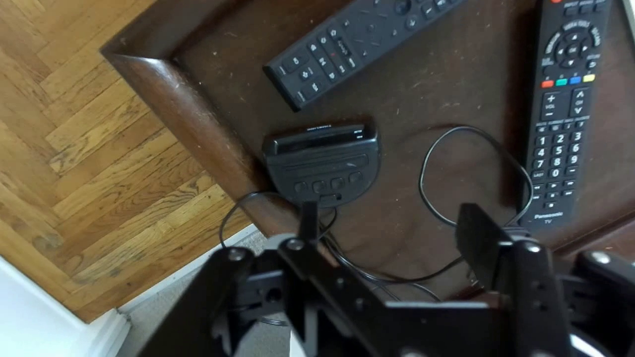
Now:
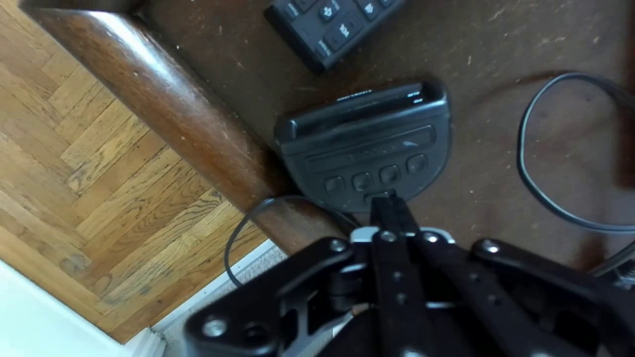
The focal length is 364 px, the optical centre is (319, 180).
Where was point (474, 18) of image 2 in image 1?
[401, 85]
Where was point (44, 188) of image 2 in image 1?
[26, 167]
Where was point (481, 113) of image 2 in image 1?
[404, 146]
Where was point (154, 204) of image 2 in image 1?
[133, 190]
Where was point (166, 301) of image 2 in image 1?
[136, 284]
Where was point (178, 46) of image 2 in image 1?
[200, 83]
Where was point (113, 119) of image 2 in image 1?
[102, 108]
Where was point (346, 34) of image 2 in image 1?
[316, 90]
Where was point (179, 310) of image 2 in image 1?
[147, 293]
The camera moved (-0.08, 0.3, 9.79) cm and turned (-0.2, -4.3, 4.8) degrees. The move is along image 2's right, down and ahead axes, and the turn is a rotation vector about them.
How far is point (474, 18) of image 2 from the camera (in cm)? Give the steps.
Match in image 1: (401, 85)
Lens distortion: small
Corrected for the turn = (401, 85) rotated by (0.2, 4.3, -4.8) degrees = (422, 74)
Disparity in y = 74 - 18 = 56 px
Pixels from centre = 74 - 180 = -106 px
Depth = (focal length * move down - pixels from centre * move ahead) / disparity = (364 * 0.3 - (-106) * 9.79) / 56 = (109.2 - (-1037.74)) / 56 = 1146.94 / 56 = 20.5 cm
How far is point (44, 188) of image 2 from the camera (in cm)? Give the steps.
Match in image 1: (26, 167)
Lens distortion: small
Corrected for the turn = (26, 167) rotated by (0.2, 4.3, -4.8) degrees = (68, 189)
Disparity in x = 68 - 44 = 24 px
Pixels from centre = 68 - 319 = -251 px
Depth = (focal length * move right - pixels from centre * move ahead) / disparity = (364 * (-0.08) - (-251) * 9.79) / 24 = (-29.12 - (-2457.29)) / 24 = 2428.17 / 24 = 101.2 cm
